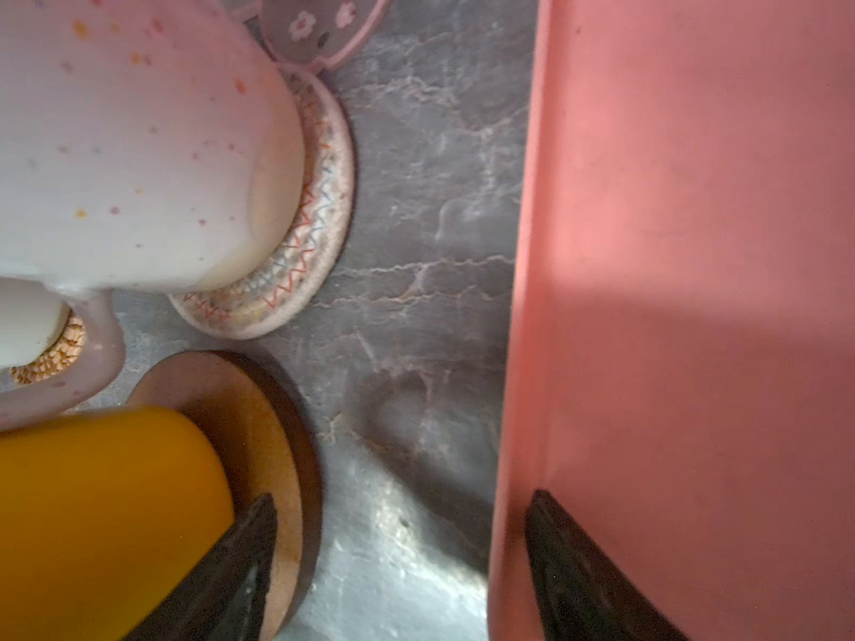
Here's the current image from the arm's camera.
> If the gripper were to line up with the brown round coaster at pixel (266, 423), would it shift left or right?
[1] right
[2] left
2
